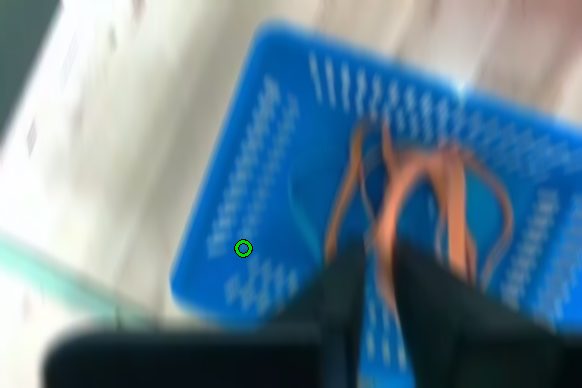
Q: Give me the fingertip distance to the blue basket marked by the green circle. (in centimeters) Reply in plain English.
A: 8.6 centimeters from the fingertips.
